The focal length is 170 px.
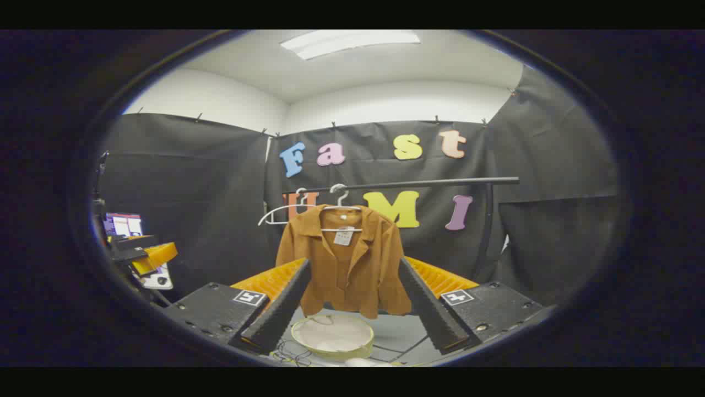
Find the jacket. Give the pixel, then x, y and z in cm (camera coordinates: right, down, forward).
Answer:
[347,259], at (-2.0, 19.4, 57.9)

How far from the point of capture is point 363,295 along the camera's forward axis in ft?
1.91

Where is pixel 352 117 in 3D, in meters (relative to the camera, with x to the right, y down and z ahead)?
(-0.006, -0.913, 1.197)

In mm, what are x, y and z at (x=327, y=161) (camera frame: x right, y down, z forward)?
(-181, -402, 1131)

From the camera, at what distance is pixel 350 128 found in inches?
41.40

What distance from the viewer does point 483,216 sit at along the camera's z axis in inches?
32.61

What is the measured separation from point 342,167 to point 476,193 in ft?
3.07

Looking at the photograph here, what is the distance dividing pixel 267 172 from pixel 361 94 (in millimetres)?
1178

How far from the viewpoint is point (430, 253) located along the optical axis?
98.3cm

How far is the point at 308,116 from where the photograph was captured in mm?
1364

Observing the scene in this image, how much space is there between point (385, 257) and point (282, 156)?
1.23 metres

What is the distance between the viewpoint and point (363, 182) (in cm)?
108.1

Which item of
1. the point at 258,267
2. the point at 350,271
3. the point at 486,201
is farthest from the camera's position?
the point at 258,267

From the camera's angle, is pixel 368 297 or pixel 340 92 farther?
pixel 340 92

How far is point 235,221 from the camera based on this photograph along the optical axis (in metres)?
1.02

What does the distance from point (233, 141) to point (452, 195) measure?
164.0 centimetres

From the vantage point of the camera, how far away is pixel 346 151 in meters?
1.08

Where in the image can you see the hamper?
(332, 335)

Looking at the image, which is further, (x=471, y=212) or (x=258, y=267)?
(x=258, y=267)
